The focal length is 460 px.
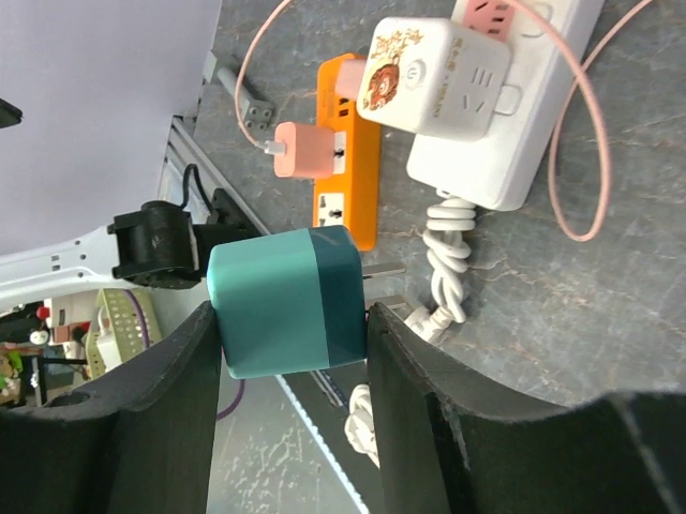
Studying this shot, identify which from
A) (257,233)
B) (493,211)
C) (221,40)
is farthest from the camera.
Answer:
(221,40)

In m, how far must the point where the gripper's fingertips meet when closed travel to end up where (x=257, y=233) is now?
0.40

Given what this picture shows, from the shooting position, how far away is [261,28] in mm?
521

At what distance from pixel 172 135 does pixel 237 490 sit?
54.4 cm

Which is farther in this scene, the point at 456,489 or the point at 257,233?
the point at 257,233

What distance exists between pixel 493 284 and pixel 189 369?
0.26 meters

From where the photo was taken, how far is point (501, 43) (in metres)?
0.26

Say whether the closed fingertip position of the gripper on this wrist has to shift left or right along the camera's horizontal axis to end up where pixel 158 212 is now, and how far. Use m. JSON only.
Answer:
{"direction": "left", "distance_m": 0.172}

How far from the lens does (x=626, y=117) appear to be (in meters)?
0.26

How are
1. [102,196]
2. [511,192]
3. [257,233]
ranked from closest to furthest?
[511,192], [257,233], [102,196]

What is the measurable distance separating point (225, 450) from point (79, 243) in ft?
1.14

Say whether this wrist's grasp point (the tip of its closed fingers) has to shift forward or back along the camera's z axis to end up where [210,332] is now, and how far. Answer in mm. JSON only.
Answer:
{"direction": "back", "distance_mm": 32}

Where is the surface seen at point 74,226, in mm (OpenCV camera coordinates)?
(-447, -51, 731)

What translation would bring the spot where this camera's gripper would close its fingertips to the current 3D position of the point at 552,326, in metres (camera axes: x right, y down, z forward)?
(0.140, 0.024, 0.139)

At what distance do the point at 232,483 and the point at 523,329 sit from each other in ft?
1.59

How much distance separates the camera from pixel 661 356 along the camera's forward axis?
247 millimetres

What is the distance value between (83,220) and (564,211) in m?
0.72

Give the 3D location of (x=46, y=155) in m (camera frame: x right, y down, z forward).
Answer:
(-0.438, -0.150, 0.644)

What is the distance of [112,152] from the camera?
0.70m

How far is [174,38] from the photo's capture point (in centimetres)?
65.5

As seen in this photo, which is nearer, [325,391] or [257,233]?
[325,391]

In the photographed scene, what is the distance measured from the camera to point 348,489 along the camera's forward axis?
0.43 m

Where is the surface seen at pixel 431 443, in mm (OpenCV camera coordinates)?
(14, 30, 76)

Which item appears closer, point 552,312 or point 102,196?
point 552,312

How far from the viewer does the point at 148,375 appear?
0.08m

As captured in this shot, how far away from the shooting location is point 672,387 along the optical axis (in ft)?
0.80

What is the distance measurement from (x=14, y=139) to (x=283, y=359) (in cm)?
67.4
